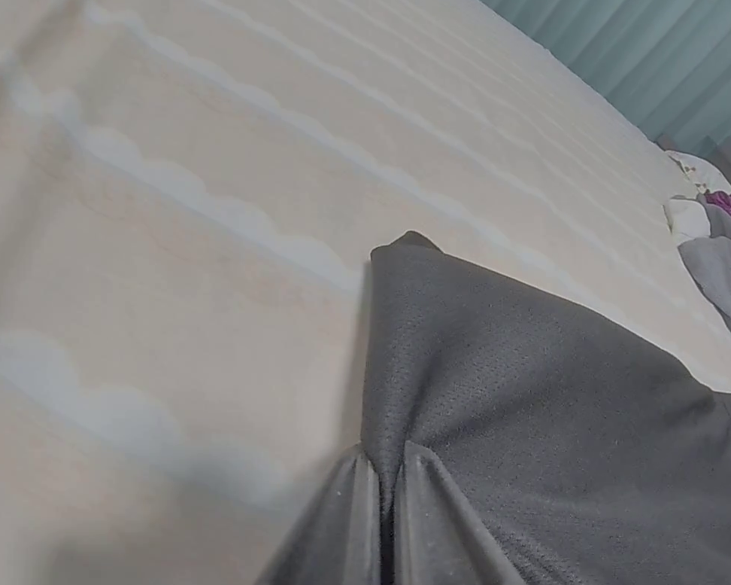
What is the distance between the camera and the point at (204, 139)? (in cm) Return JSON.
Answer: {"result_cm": 14.6}
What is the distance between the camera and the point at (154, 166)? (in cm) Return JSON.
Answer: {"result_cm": 12.8}
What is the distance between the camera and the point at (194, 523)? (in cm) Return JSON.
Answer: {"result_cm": 8.1}
